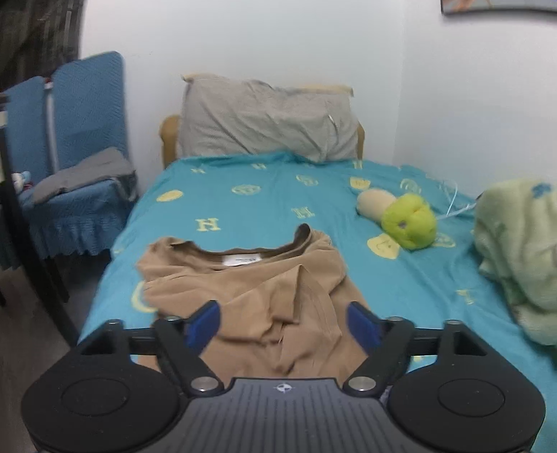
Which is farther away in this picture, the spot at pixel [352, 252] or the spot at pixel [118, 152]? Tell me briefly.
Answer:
The spot at pixel [118, 152], I'd say.
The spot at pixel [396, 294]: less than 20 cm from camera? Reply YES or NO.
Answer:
NO
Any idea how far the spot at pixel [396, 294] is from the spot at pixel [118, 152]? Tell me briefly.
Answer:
Just about 113.8 cm.
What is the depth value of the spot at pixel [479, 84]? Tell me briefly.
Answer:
Its depth is about 68.8 cm.
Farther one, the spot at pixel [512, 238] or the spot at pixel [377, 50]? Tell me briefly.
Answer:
That's the spot at pixel [377, 50].
